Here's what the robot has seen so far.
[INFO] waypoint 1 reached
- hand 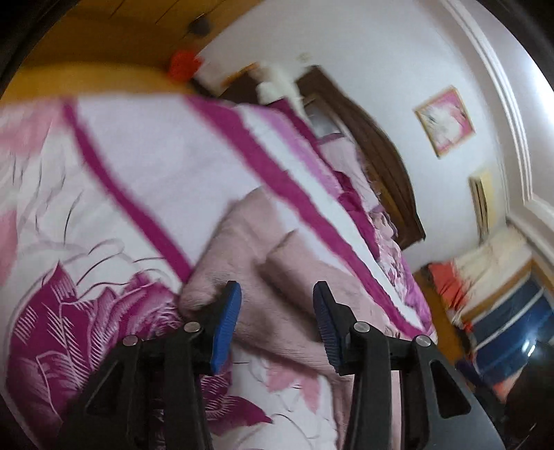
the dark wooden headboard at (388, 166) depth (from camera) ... 1715 mm.
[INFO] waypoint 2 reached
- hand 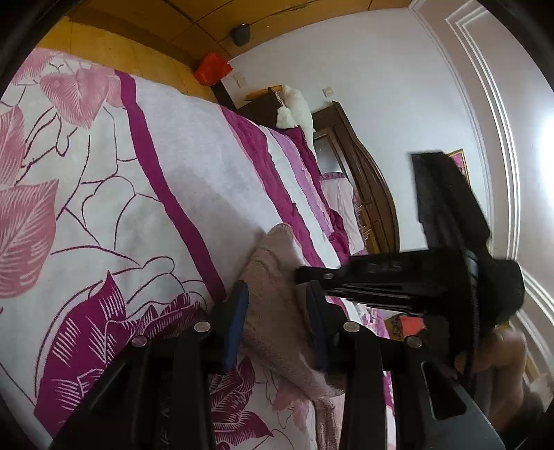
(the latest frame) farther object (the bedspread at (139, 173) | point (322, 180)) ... Point (322, 180).
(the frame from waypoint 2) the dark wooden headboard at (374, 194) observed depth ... 1806 mm.
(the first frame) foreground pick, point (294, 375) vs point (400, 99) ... Point (294, 375).
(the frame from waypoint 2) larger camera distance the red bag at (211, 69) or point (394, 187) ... Point (394, 187).
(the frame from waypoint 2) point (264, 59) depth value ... 1519 mm.
